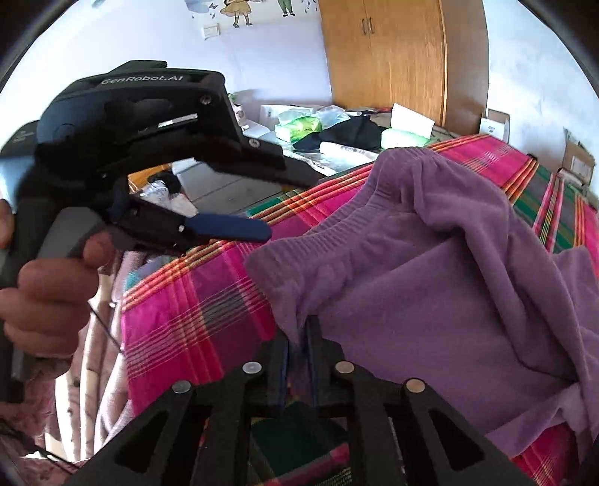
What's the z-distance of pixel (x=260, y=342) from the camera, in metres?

0.143 metres

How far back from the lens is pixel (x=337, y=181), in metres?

0.250 metres

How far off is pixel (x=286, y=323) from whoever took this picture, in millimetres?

113 millimetres

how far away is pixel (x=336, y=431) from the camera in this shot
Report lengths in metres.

0.100 metres

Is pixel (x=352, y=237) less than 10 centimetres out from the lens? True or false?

false

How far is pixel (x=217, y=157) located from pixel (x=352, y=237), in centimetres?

11.1 centimetres

